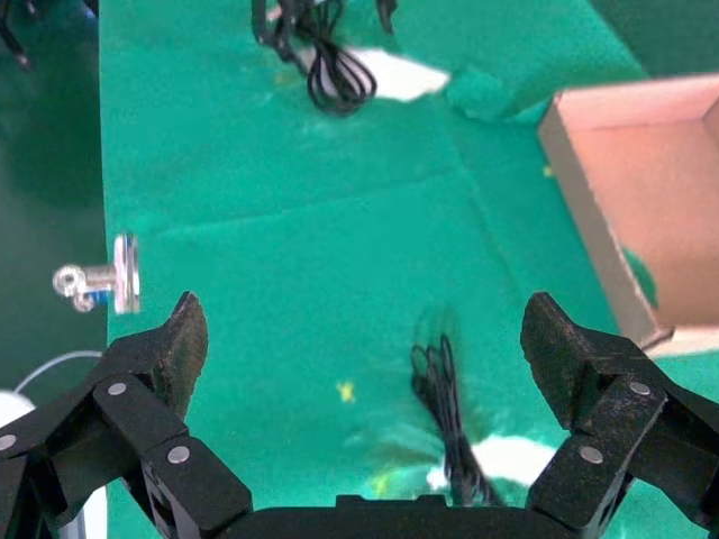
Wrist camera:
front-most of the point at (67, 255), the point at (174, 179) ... The point at (174, 179).
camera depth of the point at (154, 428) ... 8.6 cm.
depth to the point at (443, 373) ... 38.0 cm.
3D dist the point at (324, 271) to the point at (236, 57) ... 28.9 cm.
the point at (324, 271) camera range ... 41.8 cm.
